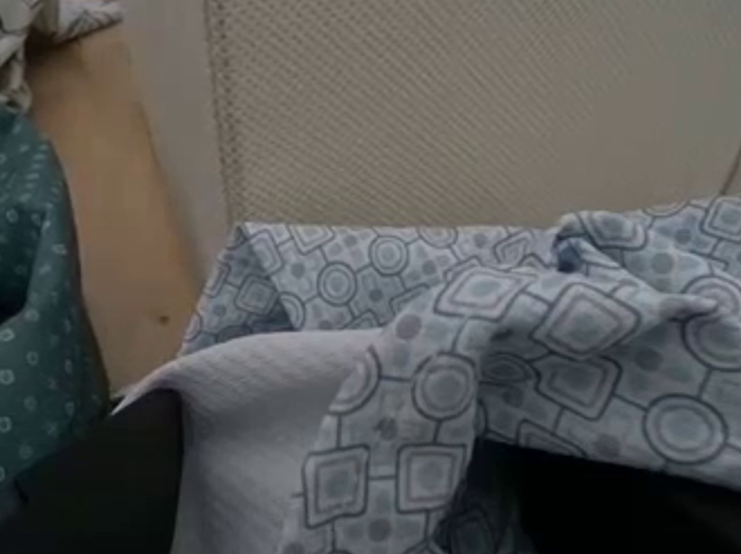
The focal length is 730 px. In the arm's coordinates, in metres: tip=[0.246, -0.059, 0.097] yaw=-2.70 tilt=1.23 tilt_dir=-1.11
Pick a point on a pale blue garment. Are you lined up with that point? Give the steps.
Pale blue garment: pixel (396, 492)
Going straight down, the gripper lands at: (351, 415)
Error right in the image ≈ 0.002 m
Error up in the image ≈ -0.029 m
Image right, in the arm's axes = (cos(yaw), sin(yaw)) = (cos(-2.70), sin(-2.70)) = (-0.904, -0.427)
Image up, in the arm's axes = (-sin(yaw), cos(yaw)) = (0.427, -0.904)
Move = error right × image right + error up × image up = 0.002 × (-0.904, -0.427) + (-0.029) × (0.427, -0.904) = (-0.014, 0.025) m
Goal = tip + move = (0.246, -0.059) + (-0.014, 0.025) = (0.232, -0.034) m
Length of the move = √((-0.014)² + 0.025²) = 0.029 m
Lined up (within 0.02 m)? 0.029 ≥ 0.02, so no
